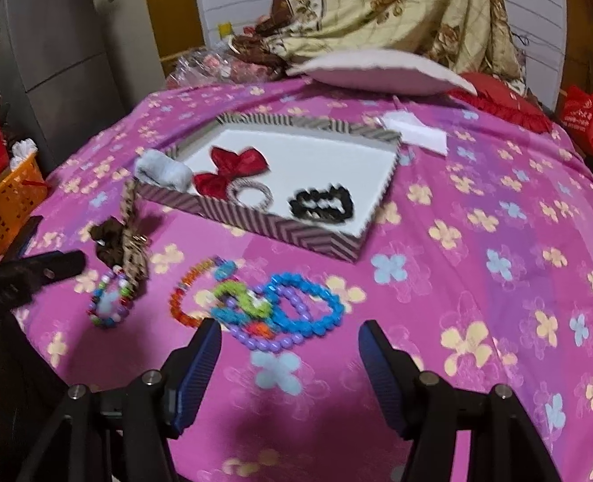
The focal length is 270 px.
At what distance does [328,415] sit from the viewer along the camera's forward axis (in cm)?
15.8

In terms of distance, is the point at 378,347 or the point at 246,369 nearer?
the point at 378,347

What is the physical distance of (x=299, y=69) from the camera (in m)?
0.522

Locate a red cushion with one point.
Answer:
(503, 103)

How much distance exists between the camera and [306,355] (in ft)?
0.628

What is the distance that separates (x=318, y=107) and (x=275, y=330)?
508 mm

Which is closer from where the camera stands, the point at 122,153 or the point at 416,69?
the point at 416,69

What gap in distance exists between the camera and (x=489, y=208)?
0.289m

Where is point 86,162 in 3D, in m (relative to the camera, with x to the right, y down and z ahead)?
(-0.540, -0.211, 0.527)

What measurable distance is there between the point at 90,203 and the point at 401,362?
511 millimetres

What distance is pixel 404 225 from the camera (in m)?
0.273

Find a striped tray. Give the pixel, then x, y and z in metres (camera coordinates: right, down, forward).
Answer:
(281, 227), at (-0.014, -0.013, 0.253)

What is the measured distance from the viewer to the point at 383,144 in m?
0.371

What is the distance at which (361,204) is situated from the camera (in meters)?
0.301

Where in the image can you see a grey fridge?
(56, 52)

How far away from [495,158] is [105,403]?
569 millimetres

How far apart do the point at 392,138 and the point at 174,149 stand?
338 millimetres

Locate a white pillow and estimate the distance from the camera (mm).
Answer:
(380, 72), 494 mm

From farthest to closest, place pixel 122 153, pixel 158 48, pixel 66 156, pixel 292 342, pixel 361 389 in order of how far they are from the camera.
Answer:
pixel 158 48 > pixel 66 156 > pixel 122 153 > pixel 292 342 > pixel 361 389

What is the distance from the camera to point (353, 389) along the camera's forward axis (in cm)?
16.9

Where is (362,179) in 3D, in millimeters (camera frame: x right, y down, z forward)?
(84, -79, 333)

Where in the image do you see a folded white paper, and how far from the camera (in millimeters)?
(417, 129), 398 millimeters
